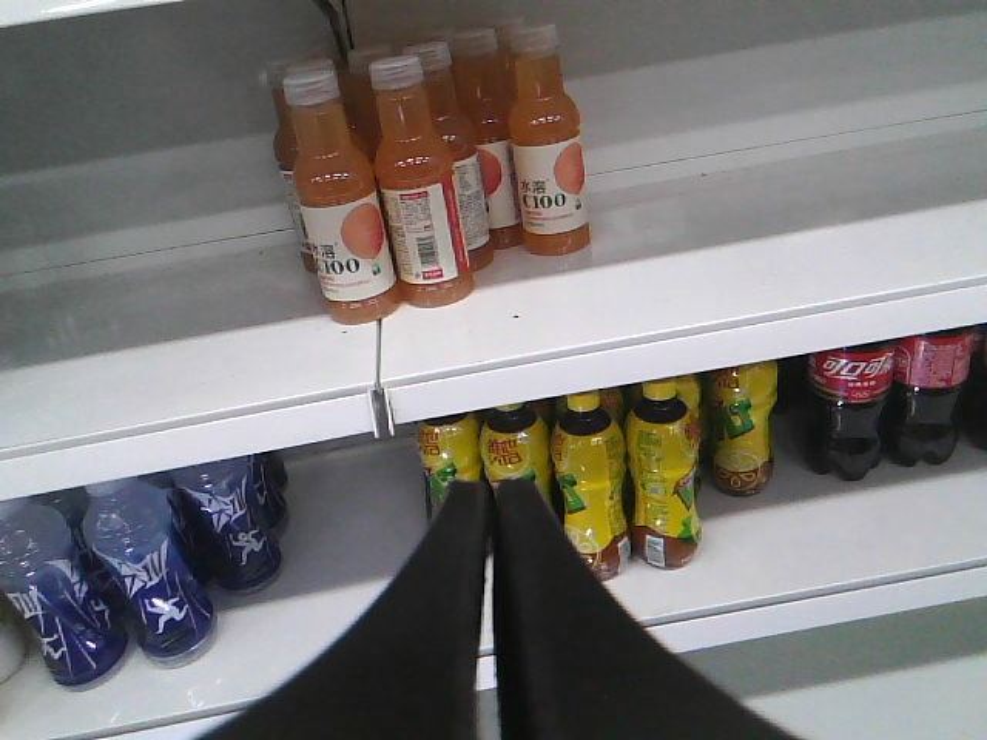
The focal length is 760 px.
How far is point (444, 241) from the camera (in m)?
0.630
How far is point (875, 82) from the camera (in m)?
0.833
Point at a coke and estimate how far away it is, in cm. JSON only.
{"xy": [848, 376], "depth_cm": 75.8}
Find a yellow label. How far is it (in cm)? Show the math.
Pixel: (451, 446)
Edge pixels: (424, 466), (478, 456)
Span in the image = √((478 - 424)² + (466 - 456)²) = 55 px
True span ≈ 5.5 cm
Distance = focal length × true span / span in the image = 760 × 5.5 / 55 = 76.0 cm
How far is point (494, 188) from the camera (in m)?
0.718
